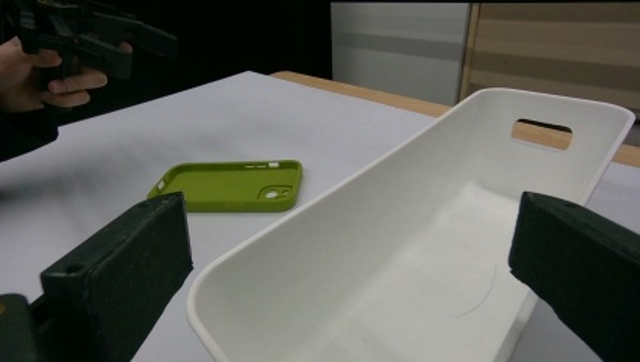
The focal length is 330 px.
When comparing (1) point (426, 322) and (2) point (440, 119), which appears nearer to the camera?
(1) point (426, 322)

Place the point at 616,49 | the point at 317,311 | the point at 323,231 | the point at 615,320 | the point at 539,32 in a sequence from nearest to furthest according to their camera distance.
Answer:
the point at 615,320
the point at 323,231
the point at 317,311
the point at 616,49
the point at 539,32

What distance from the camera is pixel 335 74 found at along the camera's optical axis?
186.1 cm

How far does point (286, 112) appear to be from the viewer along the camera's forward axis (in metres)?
0.52

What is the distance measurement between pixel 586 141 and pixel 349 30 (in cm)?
161.7

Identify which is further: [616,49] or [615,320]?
[616,49]

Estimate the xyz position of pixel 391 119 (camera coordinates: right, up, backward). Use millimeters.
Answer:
(101, 85, -460)

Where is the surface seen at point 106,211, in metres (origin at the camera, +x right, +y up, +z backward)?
(-0.216, -0.032, -0.331)

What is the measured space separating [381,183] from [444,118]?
7.6 centimetres

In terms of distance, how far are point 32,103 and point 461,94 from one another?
1505 mm

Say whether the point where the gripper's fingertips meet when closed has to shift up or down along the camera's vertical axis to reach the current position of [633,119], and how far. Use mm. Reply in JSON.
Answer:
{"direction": "up", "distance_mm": 44}

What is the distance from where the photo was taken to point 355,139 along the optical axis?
16.49 inches

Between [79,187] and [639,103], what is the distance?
153.8 cm

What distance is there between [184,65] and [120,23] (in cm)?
85.8

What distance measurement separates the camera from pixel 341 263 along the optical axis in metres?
0.20

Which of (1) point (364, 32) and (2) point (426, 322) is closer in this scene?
(2) point (426, 322)

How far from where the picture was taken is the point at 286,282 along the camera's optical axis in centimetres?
16.5

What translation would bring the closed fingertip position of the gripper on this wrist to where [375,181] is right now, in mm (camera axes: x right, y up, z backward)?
(24, 6, -79)

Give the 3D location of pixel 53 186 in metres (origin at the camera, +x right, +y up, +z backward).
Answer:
(-0.314, -0.007, -0.385)

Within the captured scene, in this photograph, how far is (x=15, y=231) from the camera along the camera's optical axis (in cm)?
31.6

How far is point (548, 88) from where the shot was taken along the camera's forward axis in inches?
49.09

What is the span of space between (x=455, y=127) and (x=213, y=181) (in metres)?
0.25

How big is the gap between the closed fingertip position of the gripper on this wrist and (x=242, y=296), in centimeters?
7.0

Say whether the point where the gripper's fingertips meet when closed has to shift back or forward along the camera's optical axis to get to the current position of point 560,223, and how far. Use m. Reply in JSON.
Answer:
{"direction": "back", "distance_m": 0.038}

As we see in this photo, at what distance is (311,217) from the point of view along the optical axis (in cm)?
16.2

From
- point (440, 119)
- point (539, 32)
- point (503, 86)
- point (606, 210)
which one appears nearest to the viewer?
point (440, 119)

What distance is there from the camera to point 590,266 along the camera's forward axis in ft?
0.22
